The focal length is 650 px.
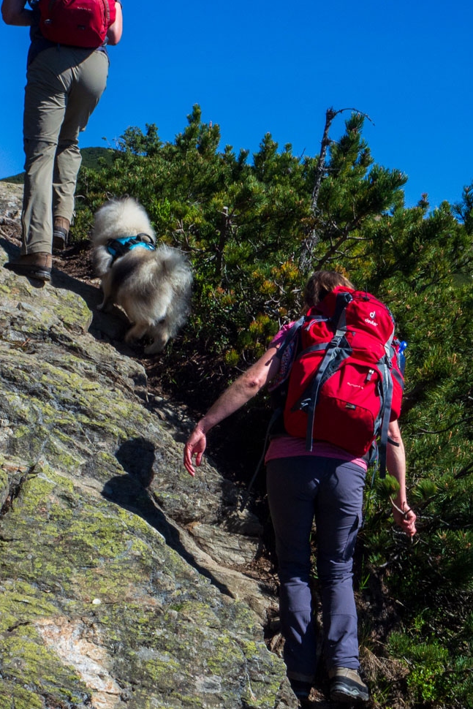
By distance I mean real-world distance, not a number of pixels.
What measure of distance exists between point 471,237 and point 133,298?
135 inches

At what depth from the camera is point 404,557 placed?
4537 mm

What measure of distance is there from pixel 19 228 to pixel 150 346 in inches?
121

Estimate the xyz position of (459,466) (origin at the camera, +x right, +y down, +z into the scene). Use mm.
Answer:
(1622, 817, 4700)

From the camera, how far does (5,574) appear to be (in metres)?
3.07

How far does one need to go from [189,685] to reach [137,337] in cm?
352

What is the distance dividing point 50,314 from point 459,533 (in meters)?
3.66

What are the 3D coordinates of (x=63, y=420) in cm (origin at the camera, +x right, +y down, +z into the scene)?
(-115, 44, 428)

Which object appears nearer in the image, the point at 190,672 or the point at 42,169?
the point at 190,672

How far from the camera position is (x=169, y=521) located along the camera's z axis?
426 cm

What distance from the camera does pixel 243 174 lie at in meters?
6.82

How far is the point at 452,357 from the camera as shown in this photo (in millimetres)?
4556

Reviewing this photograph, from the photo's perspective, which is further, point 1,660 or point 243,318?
point 243,318

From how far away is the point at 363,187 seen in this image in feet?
17.5

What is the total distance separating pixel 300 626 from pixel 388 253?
10.5 feet

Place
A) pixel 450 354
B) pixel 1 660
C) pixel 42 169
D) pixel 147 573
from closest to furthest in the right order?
pixel 1 660, pixel 147 573, pixel 450 354, pixel 42 169

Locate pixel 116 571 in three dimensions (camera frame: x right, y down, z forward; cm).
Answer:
(-63, 114, 333)

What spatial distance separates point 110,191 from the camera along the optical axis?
8.25 meters

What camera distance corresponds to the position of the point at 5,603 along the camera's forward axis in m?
2.88

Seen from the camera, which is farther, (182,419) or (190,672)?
(182,419)

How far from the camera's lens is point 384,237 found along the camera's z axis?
549 centimetres

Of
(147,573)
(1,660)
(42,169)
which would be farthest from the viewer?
(42,169)

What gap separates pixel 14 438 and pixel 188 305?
231 cm
